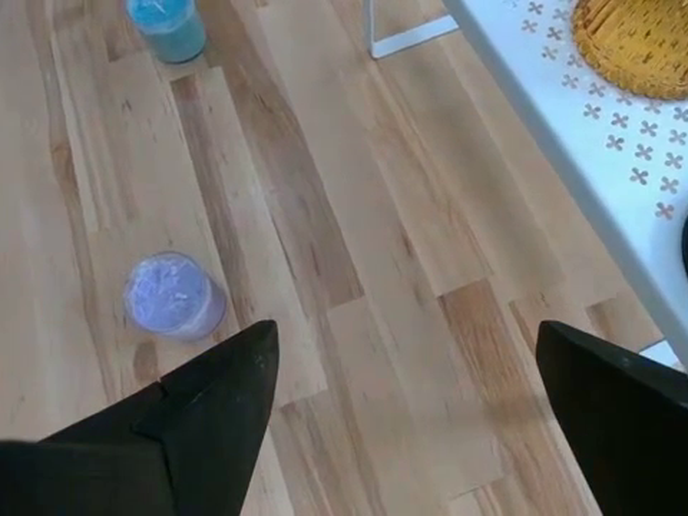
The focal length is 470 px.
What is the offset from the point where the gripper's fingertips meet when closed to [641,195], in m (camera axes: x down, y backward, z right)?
(-0.042, -0.057, 0.093)

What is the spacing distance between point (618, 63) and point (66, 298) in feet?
1.184

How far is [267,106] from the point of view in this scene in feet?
1.243

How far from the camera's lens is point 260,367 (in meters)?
0.092

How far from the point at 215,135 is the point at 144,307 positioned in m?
0.153

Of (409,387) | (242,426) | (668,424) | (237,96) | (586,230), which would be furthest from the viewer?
(237,96)

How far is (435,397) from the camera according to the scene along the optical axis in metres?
0.295

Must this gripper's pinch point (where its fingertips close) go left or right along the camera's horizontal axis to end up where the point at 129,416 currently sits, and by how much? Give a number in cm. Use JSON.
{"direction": "left", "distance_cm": 4.7}

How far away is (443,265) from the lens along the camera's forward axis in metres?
0.323

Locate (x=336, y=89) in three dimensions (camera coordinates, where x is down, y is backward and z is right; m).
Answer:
(-0.137, -0.379, -0.006)

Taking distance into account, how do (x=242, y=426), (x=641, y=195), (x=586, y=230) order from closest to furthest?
(x=242, y=426), (x=641, y=195), (x=586, y=230)

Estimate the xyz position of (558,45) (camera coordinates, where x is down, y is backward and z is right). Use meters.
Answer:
(-0.090, -0.190, 0.091)

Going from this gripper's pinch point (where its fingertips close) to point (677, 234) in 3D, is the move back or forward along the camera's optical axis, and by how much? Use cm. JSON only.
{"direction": "forward", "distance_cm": 5.1}

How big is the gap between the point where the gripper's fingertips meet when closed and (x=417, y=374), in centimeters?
20.3

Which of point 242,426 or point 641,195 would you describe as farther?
point 641,195

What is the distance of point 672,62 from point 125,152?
362mm

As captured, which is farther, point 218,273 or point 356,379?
point 218,273

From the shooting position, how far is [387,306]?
1.041ft

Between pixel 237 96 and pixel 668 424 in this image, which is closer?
pixel 668 424

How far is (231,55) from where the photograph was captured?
0.399 metres

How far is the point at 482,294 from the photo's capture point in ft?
1.029

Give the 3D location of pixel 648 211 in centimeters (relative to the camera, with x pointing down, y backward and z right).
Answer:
(-1.7, -16.2, 11.2)

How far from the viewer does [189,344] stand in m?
0.320

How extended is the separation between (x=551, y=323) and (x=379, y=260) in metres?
0.228

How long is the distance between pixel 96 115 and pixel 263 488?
1.035ft

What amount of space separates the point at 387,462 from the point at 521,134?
25.8cm

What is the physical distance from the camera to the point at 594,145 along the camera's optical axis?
17.3 cm
